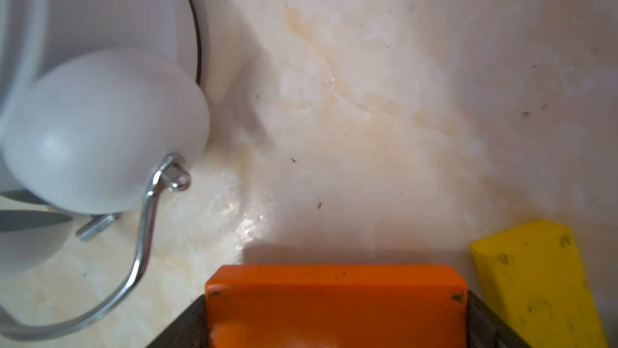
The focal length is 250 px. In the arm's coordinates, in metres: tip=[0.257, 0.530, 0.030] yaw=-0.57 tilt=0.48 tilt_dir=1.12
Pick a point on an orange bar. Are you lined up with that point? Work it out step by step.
Orange bar: pixel (334, 321)
Where the gripper would land: (326, 314)
Gap right in the picture ≈ 0.004 m
Gap up in the picture ≈ 0.003 m
Picture right, in the arm's axes = (cos(yaw), sin(yaw)) = (cos(-0.57), sin(-0.57)) = (0.842, -0.540)
Picture up, in the arm's axes = (-sin(yaw), cos(yaw)) = (0.540, 0.842)
Move = gap right · picture right + gap up · picture up = 0.004 · (0.842, -0.540) + 0.003 · (0.540, 0.842) = (0.005, 0.000) m
Target = tip + move = (0.257, 0.530) + (0.005, 0.000) = (0.262, 0.530) m
Length of the move = √(0.005² + 0.000²) = 0.005 m
Lined up (within 0.02 m)? 0.005 < 0.02, so yes
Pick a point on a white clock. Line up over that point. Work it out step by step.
White clock: pixel (101, 122)
Where the gripper would land: (326, 314)
Gap right in the picture ≈ -0.051 m
Gap up in the picture ≈ 0.060 m
Picture right, in the arm's axes = (cos(yaw), sin(yaw)) = (cos(-0.57), sin(-0.57)) = (0.842, -0.540)
Picture up, in the arm's axes = (-sin(yaw), cos(yaw)) = (0.540, 0.842)
Move = gap right · picture right + gap up · picture up = -0.051 · (0.842, -0.540) + 0.060 · (0.540, 0.842) = (-0.011, 0.078) m
Target = tip + move = (0.257, 0.530) + (-0.011, 0.078) = (0.246, 0.608) m
Length of the move = √((-0.011)² + 0.078²) = 0.079 m
Lined up already (within 0.02 m)? 0.079 ≥ 0.02, so no
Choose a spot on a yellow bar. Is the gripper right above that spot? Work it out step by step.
Yellow bar: pixel (537, 298)
Where the gripper would land: (326, 314)
Gap right in the picture ≈ 0.073 m
Gap up in the picture ≈ 0.010 m
Picture right, in the arm's axes = (cos(yaw), sin(yaw)) = (cos(-0.57), sin(-0.57)) = (0.842, -0.540)
Picture up, in the arm's axes = (-sin(yaw), cos(yaw)) = (0.540, 0.842)
Move = gap right · picture right + gap up · picture up = 0.073 · (0.842, -0.540) + 0.010 · (0.540, 0.842) = (0.067, -0.031) m
Target = tip + move = (0.257, 0.530) + (0.067, -0.031) = (0.324, 0.499) m
Length of the move = √(0.067² + (-0.031)²) = 0.074 m
Lined up (within 0.02 m)? 0.074 ≥ 0.02, so no
